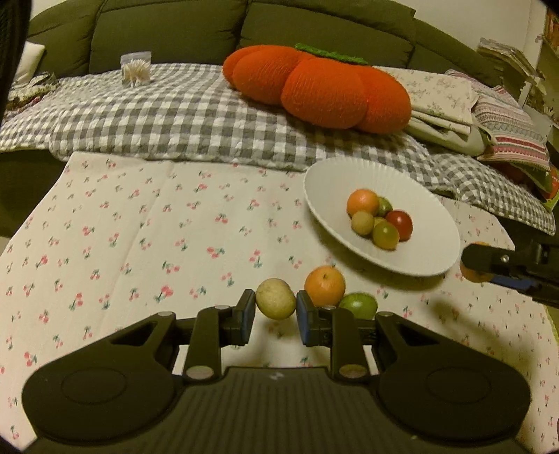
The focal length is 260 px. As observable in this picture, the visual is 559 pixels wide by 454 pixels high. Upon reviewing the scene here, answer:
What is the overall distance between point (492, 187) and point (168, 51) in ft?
3.223

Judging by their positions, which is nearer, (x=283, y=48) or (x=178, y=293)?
(x=178, y=293)

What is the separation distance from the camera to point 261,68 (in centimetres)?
32.8

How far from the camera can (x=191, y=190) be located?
309 millimetres

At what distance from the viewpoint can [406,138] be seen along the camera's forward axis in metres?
0.466

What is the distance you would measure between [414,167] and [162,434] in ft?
1.546

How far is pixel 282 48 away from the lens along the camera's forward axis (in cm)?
35.9

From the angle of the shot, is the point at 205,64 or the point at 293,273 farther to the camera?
the point at 205,64

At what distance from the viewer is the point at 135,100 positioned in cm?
34.3

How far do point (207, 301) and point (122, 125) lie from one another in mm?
303

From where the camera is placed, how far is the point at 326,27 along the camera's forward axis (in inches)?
24.85

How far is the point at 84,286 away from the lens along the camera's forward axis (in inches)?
7.42

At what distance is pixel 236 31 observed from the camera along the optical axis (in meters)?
0.651

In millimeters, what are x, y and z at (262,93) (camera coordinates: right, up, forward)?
(-20, 210, 347)

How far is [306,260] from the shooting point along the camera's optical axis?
0.254m

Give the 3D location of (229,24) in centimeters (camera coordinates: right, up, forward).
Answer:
(-15.1, 67.2, 62.2)

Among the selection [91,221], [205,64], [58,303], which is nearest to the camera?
[58,303]

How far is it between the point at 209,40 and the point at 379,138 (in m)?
0.628

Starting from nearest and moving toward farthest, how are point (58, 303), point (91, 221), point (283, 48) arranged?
point (58, 303), point (91, 221), point (283, 48)

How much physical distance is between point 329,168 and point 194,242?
198 millimetres

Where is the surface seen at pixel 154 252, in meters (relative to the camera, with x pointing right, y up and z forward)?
(-0.118, -0.017, 0.233)

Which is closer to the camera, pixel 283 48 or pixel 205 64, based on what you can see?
pixel 283 48

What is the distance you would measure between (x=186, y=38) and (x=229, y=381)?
90.6cm
